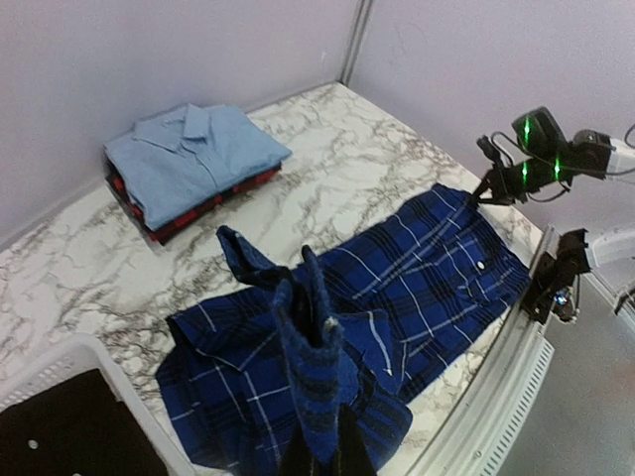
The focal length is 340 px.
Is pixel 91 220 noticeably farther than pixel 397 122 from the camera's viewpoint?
No

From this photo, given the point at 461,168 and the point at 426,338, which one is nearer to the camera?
the point at 426,338

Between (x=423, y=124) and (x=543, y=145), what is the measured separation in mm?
469

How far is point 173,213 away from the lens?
0.46m

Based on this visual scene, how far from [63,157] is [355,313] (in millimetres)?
568

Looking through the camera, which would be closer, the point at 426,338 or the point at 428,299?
the point at 426,338

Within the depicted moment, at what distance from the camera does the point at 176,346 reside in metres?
0.40

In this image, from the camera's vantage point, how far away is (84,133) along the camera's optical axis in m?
0.47

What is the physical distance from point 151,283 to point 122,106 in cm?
32.5

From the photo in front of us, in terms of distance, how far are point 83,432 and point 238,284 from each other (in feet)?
1.02

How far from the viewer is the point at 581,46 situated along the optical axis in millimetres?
466

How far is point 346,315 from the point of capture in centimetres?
44.8

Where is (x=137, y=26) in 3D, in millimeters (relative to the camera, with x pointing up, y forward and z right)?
(357, 409, -305)

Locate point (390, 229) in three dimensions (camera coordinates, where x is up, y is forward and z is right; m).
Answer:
(0.026, 0.566, 0.114)

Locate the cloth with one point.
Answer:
(308, 347)

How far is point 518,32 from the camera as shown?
0.55 meters

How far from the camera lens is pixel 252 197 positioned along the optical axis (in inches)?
23.36

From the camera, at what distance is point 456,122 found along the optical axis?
2.597 feet
